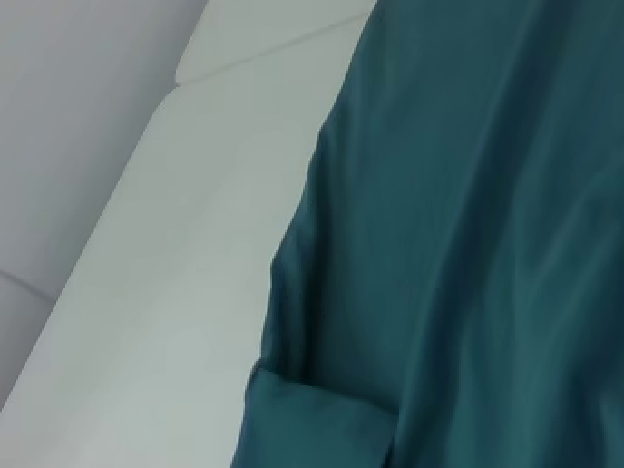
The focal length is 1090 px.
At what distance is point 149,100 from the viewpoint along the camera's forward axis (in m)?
1.011

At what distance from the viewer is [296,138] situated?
695 millimetres

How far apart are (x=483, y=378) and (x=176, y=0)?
681mm

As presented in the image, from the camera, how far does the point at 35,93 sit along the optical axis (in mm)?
958

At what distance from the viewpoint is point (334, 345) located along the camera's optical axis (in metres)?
0.527

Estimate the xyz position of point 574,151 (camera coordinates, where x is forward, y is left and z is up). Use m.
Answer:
(0.461, -0.109, 0.034)

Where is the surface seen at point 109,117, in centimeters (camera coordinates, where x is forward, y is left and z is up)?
(99.2, 18.2, 10.6)

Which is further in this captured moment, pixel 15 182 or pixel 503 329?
pixel 15 182

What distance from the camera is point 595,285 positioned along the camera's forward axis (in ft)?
1.328

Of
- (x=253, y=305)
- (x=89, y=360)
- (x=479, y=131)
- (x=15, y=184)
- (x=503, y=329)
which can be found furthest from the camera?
(x=15, y=184)

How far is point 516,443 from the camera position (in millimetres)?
393

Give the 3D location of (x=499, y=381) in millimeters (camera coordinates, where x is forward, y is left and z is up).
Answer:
(425, -73, -57)

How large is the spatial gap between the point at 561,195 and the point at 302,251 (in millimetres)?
168

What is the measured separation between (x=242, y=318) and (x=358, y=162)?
112 millimetres

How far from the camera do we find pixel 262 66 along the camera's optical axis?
0.805 metres

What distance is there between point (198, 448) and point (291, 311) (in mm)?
106

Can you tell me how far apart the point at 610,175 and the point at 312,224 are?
0.198 metres

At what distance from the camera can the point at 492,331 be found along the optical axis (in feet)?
1.450

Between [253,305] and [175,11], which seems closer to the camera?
[253,305]

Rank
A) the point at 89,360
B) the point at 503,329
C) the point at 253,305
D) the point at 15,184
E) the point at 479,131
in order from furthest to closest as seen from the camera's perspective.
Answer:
1. the point at 15,184
2. the point at 89,360
3. the point at 253,305
4. the point at 479,131
5. the point at 503,329

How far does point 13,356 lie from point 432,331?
57.6 centimetres

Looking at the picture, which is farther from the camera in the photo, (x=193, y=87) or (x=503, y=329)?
(x=193, y=87)

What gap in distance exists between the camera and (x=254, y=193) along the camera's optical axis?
70.1 cm
